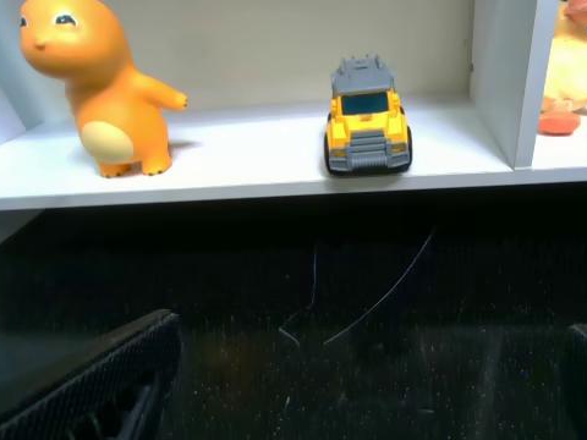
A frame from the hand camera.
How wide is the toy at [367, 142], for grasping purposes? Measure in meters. 0.053 metres
